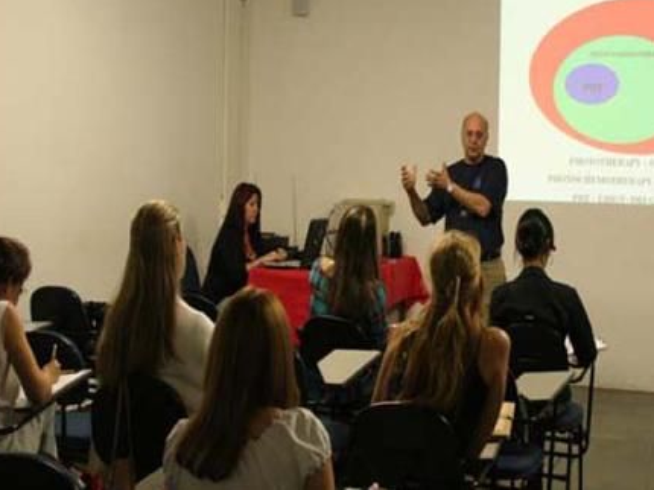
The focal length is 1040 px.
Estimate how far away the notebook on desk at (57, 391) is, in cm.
315.0
